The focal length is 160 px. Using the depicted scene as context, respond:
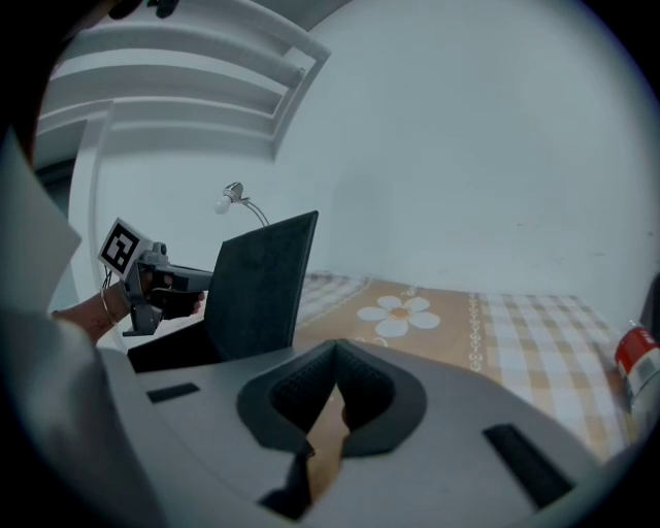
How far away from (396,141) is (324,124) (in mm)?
356

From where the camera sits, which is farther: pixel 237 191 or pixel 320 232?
pixel 320 232

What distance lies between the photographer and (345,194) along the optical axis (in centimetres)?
55.4

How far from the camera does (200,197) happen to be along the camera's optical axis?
22.11 inches

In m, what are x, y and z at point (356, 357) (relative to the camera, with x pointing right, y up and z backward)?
(0.012, -0.054, -0.080)

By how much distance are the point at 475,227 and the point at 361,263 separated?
38.3cm

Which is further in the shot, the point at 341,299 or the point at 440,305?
the point at 341,299

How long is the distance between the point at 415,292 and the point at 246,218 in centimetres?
83.2

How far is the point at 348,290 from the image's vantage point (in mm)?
511

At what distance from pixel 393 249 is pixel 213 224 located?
0.791m

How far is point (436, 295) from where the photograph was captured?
36.9 cm

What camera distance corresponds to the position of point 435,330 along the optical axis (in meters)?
0.239

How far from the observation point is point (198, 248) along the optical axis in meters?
0.572

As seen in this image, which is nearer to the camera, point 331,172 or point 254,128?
point 331,172

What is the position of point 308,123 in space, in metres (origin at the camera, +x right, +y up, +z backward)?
(-0.124, 0.667, -0.587)

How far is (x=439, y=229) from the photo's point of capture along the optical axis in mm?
378

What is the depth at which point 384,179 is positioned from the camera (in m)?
0.449

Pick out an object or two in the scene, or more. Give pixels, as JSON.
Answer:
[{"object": "lid", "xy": [264, 285]}]
